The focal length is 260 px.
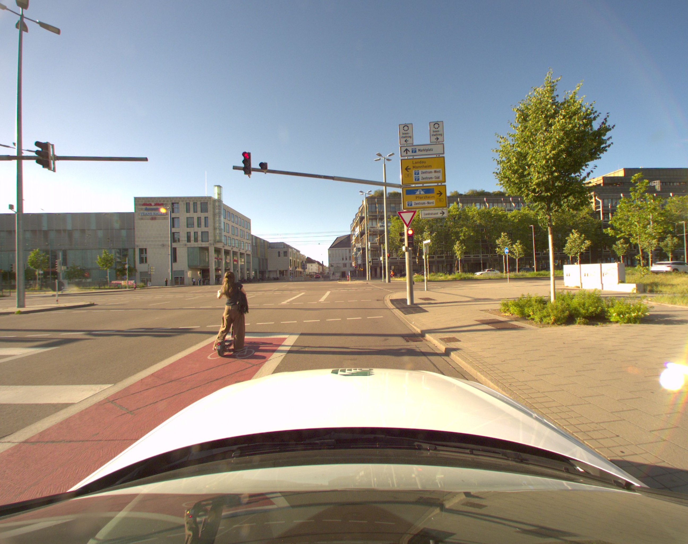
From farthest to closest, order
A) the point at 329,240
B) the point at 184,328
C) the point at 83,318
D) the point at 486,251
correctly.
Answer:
the point at 486,251 → the point at 329,240 → the point at 83,318 → the point at 184,328

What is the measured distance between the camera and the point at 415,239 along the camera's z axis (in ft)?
189

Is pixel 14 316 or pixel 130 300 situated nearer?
pixel 14 316

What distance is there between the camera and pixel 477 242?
6150 centimetres

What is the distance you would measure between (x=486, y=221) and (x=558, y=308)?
5595cm

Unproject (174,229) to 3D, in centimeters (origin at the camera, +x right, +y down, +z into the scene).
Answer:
(-4122, -955, 6098)

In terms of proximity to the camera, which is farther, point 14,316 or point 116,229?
point 116,229

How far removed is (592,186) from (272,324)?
31.2 feet

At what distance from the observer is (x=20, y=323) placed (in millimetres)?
8394

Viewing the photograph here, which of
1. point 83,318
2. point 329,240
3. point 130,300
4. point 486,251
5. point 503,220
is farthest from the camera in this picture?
point 486,251

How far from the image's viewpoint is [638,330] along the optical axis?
5.22 m

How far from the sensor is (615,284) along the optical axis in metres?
13.4

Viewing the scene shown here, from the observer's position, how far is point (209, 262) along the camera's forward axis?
61.5 metres

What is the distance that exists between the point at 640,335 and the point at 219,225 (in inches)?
2747

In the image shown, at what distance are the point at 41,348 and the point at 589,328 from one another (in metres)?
11.5

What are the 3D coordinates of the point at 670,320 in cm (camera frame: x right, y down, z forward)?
(720, 111, 576)

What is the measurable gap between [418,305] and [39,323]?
13.3 metres

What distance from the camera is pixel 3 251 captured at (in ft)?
190

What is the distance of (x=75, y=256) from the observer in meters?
59.3

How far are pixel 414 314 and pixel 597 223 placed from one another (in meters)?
75.0

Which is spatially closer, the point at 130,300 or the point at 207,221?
the point at 130,300

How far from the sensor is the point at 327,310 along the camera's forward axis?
33.6ft

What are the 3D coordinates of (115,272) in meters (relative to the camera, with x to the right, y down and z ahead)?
(-51.09, 0.34, 56.39)
